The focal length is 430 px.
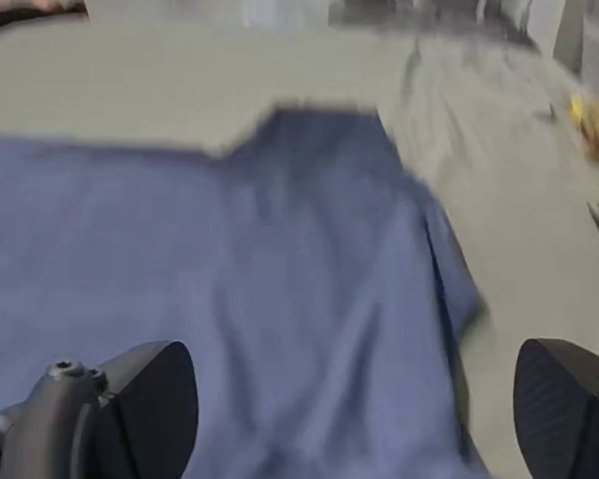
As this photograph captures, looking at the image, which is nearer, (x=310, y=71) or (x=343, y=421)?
(x=343, y=421)

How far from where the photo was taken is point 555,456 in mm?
82

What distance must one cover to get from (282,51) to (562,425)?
83.0cm

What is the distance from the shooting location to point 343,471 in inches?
9.70

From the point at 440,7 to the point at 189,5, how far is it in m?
2.35

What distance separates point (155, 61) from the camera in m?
0.73

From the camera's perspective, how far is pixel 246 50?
78.7 cm

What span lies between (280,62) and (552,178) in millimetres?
514

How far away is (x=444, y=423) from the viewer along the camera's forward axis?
0.871 feet

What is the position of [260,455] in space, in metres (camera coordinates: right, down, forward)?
(-0.028, 0.138, 0.254)

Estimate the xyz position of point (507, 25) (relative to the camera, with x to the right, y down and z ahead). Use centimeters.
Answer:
(184.2, -187.1, 313.9)

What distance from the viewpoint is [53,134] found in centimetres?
51.6

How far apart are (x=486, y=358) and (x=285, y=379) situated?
151 mm

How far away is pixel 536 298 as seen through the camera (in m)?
0.34

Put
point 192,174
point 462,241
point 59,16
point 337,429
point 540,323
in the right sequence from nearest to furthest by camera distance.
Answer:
point 337,429
point 540,323
point 462,241
point 192,174
point 59,16

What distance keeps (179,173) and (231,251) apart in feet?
0.45

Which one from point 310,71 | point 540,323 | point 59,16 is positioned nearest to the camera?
point 540,323

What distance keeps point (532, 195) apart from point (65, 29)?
110.6 centimetres

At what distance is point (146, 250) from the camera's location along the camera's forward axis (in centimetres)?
38.1

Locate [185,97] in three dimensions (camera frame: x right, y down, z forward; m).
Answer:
(-0.179, -0.210, 0.616)

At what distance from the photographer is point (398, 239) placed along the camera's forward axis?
40.1cm

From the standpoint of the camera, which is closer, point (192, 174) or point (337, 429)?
point (337, 429)

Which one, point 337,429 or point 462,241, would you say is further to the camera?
point 462,241
